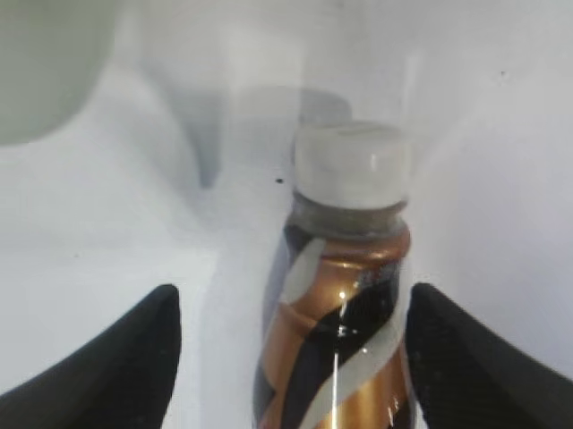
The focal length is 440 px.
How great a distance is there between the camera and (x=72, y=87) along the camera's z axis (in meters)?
0.136

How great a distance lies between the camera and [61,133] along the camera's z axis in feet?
0.466

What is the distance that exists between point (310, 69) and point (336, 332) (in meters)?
0.080

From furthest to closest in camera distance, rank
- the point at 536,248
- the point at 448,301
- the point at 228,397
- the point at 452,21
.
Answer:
the point at 228,397, the point at 536,248, the point at 452,21, the point at 448,301

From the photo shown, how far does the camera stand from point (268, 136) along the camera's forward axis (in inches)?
5.73

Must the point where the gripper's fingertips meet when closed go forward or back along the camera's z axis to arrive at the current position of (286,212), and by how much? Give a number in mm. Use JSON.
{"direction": "forward", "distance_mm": 37}

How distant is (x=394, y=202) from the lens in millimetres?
117

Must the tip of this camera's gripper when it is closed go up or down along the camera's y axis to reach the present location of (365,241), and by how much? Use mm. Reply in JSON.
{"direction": "up", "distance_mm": 20}

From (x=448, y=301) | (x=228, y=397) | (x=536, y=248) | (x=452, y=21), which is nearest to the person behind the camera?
(x=448, y=301)

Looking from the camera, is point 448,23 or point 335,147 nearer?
point 335,147

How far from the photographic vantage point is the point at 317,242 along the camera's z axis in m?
0.122

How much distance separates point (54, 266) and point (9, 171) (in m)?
0.038

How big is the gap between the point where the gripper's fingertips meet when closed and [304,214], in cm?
2.8

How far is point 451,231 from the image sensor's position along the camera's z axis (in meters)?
0.164

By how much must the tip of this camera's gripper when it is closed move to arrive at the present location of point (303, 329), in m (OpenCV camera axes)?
(0.003, 0.007, 0.010)

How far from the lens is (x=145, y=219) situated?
0.156m

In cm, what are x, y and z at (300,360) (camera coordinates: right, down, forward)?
(0.4, 4.8, 13.2)

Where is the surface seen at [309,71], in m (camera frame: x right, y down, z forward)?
(0.007, -0.040, 0.138)

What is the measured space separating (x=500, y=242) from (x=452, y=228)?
0.066ft

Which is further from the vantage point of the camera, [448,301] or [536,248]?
[536,248]

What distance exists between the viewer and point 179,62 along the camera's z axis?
0.134 m

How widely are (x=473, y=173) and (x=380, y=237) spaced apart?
0.057 m

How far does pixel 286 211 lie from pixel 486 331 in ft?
0.265

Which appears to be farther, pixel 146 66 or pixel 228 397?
pixel 228 397

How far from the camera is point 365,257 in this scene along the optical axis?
120mm

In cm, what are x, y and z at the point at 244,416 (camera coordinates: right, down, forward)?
(-1.9, 9.8, 20.0)

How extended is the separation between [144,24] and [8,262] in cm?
10.0
